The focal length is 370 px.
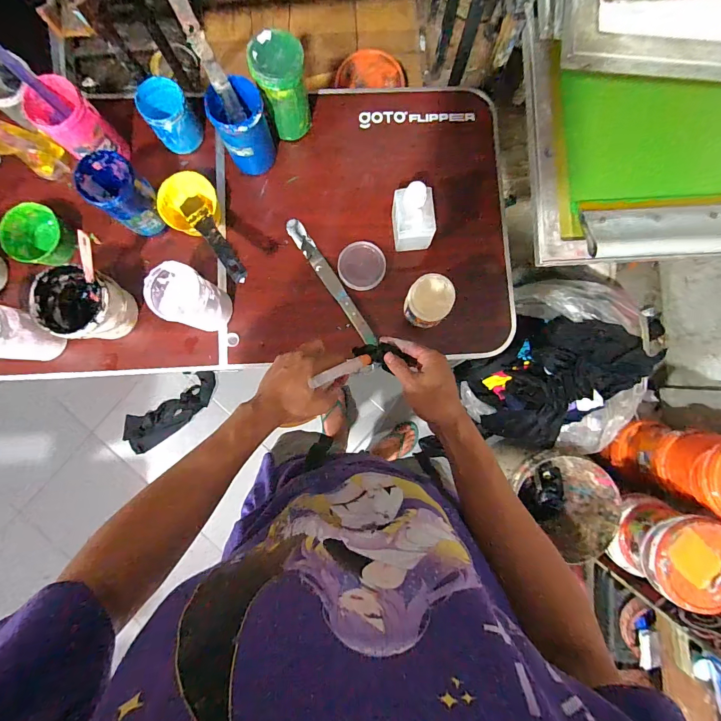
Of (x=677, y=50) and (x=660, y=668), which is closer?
(x=677, y=50)

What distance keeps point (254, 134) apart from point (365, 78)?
65.7cm

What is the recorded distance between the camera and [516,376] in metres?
1.17

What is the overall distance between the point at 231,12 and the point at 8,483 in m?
2.14

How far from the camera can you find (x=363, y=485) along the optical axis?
390 mm

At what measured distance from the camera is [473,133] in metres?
0.80

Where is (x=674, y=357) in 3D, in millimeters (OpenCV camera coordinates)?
(1176, -10, 1386)

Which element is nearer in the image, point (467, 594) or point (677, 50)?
point (467, 594)

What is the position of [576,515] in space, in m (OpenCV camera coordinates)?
(0.709, 0.509, 1.215)

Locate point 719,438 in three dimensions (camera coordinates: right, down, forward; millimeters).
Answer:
(884, 191, 910)

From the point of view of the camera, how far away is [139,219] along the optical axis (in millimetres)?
696

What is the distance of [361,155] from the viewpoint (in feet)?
2.65

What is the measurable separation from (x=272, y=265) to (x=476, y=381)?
775 mm

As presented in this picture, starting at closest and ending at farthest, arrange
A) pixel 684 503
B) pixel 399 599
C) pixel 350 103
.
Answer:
pixel 399 599
pixel 350 103
pixel 684 503

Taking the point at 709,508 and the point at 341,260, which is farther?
the point at 709,508

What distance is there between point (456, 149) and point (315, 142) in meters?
0.31

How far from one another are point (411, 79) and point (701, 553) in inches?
68.61

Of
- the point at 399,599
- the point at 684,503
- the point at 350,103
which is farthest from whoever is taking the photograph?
the point at 684,503

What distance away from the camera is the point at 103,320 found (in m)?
0.66

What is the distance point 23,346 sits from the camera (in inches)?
26.04

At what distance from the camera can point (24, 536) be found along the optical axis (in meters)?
1.66

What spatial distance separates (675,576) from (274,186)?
1329 mm

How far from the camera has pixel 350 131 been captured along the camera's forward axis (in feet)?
2.62
